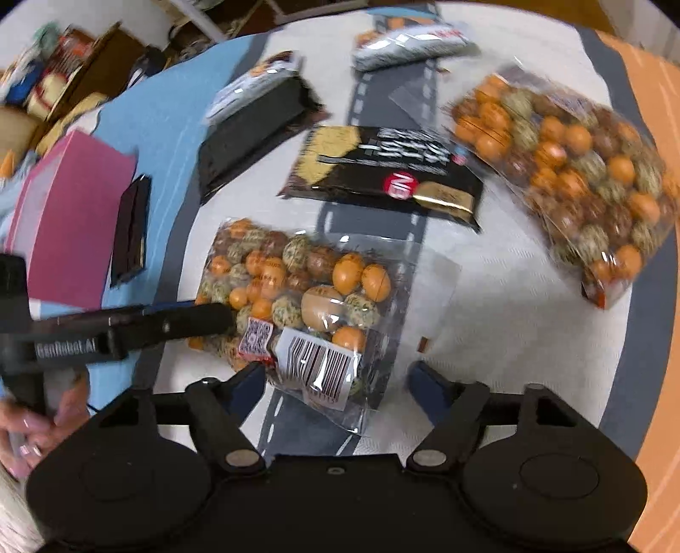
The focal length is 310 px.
Operator: Pick the nearer of pixel [498, 267] and pixel [186, 239].
Robot: Looking at pixel [498, 267] and pixel [186, 239], what sits nearer the lens is pixel [498, 267].
Operator: Tell me the depth offset from pixel [272, 362] to pixel [255, 242]. Measure in inches.
Robot: Subtracting the depth of pixel [272, 362] from that of pixel [255, 242] gives 0.9 in.
Operator: how far pixel [278, 237] from pixel [272, 362]
Measure in inches.
Robot: The segment joining pixel [278, 237] and pixel [272, 362] has a length of 2.6 in.
Operator: Which one is deeper in the image, pixel [79, 271] or pixel [294, 285]?
Robot: Depth comparison of pixel [294, 285] and pixel [79, 271]: the farther is pixel [79, 271].
